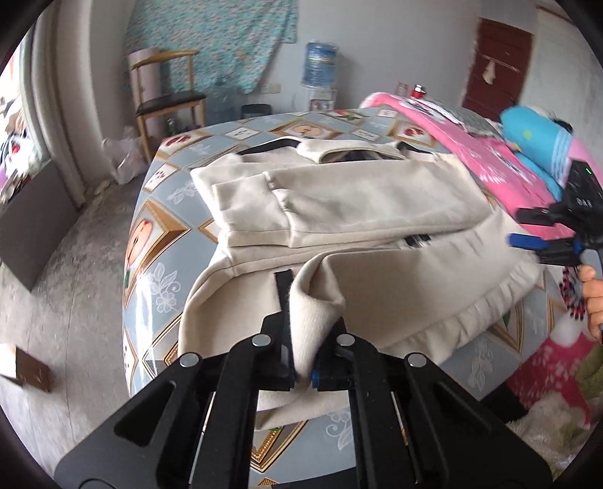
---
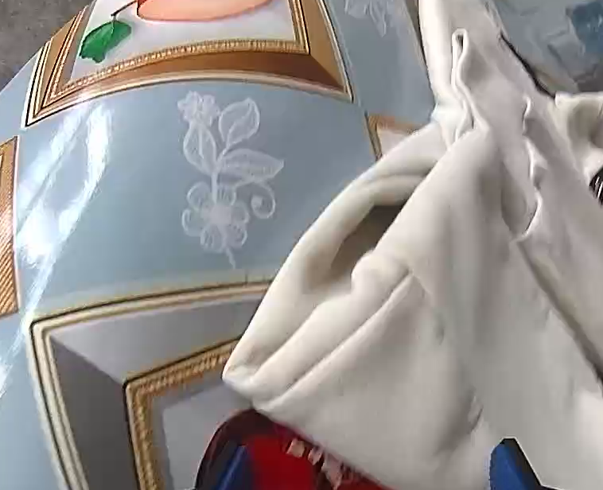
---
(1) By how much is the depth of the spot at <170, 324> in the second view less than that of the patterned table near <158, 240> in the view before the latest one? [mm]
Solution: 108
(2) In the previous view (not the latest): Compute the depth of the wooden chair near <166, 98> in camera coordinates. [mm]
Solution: 1004
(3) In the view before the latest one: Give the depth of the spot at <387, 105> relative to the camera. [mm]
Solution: 664
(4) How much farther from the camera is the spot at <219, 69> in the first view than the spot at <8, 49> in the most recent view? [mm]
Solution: 775
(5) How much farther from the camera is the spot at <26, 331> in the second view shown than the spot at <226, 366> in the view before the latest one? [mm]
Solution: 43
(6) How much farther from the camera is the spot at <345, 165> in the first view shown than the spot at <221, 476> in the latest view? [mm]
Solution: 238
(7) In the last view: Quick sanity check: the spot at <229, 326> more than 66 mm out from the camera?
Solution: yep
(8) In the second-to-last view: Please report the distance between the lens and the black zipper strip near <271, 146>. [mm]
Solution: 373
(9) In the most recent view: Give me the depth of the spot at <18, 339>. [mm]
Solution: 104
